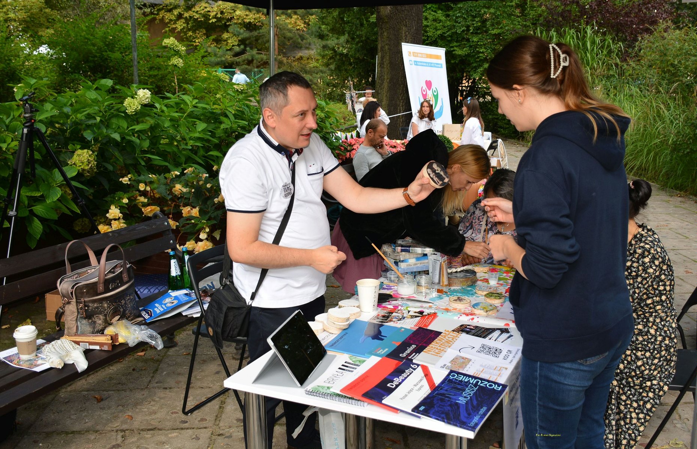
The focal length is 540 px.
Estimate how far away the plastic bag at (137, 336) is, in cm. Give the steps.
Edge pixels: (105, 328), (163, 346)
Actual size ~ 31.6 cm
Apparent size = sqrt((163 - 105)**2 + (346 - 328)**2) = 61 px
Depth = focal length * actual size / apparent size = 540 * 31.6 / 61 = 279.7 cm
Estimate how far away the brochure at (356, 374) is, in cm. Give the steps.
Edge pixels: (335, 392), (373, 356)
Actual size ~ 17.3 cm
Apparent size = sqrt((373 - 335)**2 + (392 - 356)**2) = 52 px
Depth = focal length * actual size / apparent size = 540 * 17.3 / 52 = 179.7 cm
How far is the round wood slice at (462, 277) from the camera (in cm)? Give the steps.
Edge pixels: (448, 280), (476, 276)
Actual size ~ 14.5 cm
Apparent size = sqrt((476 - 448)**2 + (280 - 276)**2) = 28 px
Depth = focal length * actual size / apparent size = 540 * 14.5 / 28 = 279.6 cm
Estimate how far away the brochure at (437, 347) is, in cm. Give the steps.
Edge pixels: (422, 363), (454, 331)
Actual size ~ 16.6 cm
Apparent size = sqrt((454 - 422)**2 + (363 - 331)**2) = 45 px
Depth = focal length * actual size / apparent size = 540 * 16.6 / 45 = 199.2 cm
